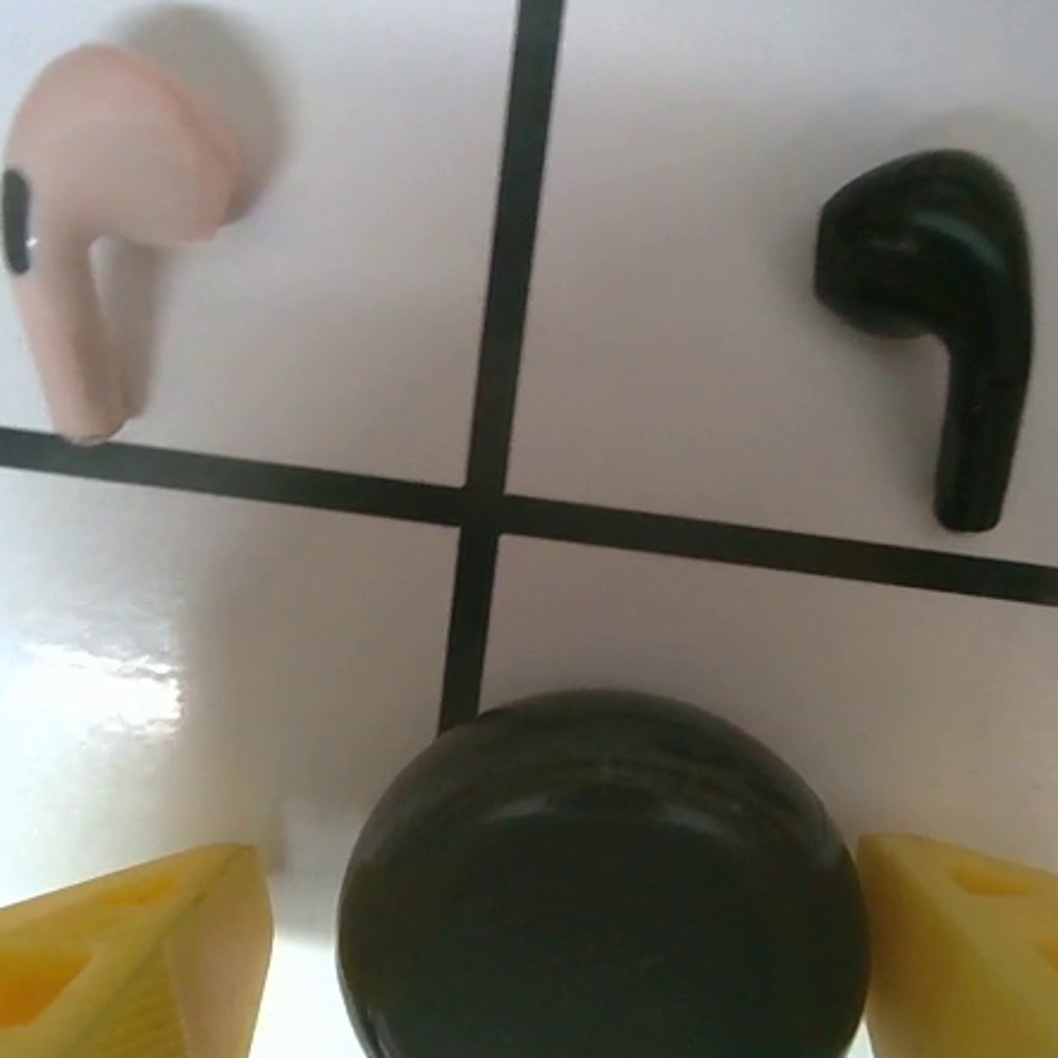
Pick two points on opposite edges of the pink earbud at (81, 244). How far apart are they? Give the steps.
Actual span ≈ 2.5 cm
Edges: (28, 346), (169, 77)
Span in the image = √((169 − 28)² + (346 − 77)²) = 304 px
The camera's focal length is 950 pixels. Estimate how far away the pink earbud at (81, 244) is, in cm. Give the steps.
Depth = focal length × actual span / span in the image = 950 × 2.5 / 304 = 7.8 cm
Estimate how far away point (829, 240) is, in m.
0.076
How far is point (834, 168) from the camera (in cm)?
8.1
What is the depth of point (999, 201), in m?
0.072
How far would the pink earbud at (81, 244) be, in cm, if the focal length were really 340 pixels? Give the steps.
Depth = focal length × actual span / span in the image = 340 × 2.5 / 304 = 2.8 cm
